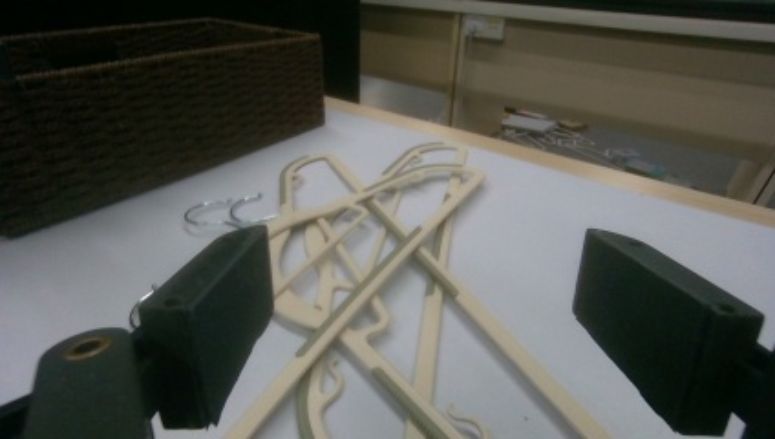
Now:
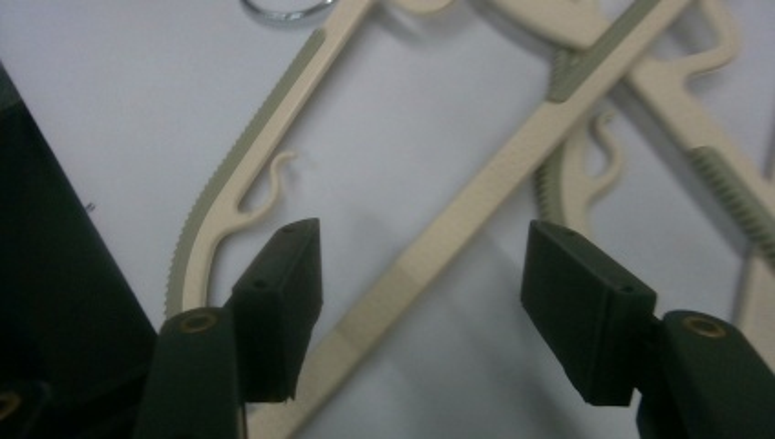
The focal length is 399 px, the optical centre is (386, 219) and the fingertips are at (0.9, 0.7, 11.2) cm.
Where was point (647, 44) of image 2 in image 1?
[347, 322]
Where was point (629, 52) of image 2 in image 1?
[336, 327]
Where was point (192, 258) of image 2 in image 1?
out of view
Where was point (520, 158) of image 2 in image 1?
[279, 387]
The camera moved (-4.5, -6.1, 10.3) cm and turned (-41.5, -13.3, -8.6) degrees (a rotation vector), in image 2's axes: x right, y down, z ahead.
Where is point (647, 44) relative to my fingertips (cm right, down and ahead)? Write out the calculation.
In image 1: (347, 322)
Lens distortion: small
With the camera's turn undone = (347, 322) rotated by (41.5, 13.3, 8.6) degrees = (453, 15)
Disparity in x = 453 - 647 = -194 px
Pixels from centre = 453 - 386 = 67 px
Depth = (focal length · move right - pixels from centre · move ahead) / disparity = (399 · (-4.5) - 67 · 10.3) / (-194) = (-1795.5 - 690.1) / (-194) = -2485.6 / (-194) = 12.8 cm
Right of the camera ≈ 8.5 cm
Down from the camera ≈ -5.7 cm
From the fingertips = (right, down, depth) - fingertips = (8.5, -5.7, 12.8) - (0.9, 0.7, 11.2) = (7.6, -6.4, 1.6) cm
Would the fingertips close on that exact spot? no
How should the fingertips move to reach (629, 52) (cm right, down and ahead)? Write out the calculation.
In image 1: (336, 327)
Lens distortion: small
With the camera's turn undone = (336, 327) rotated by (41.5, 13.3, 8.6) degrees = (440, 19)
Disparity in x = 440 - 629 = -189 px
Pixels from centre = 440 - 386 = 54 px
Depth = (focal length · move right - pixels from centre · move ahead) / disparity = (399 · (-4.5) - 54 · 10.3) / (-189) = (-1795.5 - 556.2) / (-189) = -2351.7 / (-189) = 12.4 cm
Right of the camera = (x - centre x) · depth / focal length = (629 - 386) · 12.4 / 399 = 7.6 cm
Down from the camera = (y - centre y) · depth / focal length = (52 - 219) · 12.4 / 399 = -5.2 cm
From the fingertips = (right, down, depth) - fingertips = (7.6, -5.2, 12.4) - (0.9, 0.7, 11.2) = (6.7, -5.9, 1.2) cm
Would the fingertips close on that exact spot? no
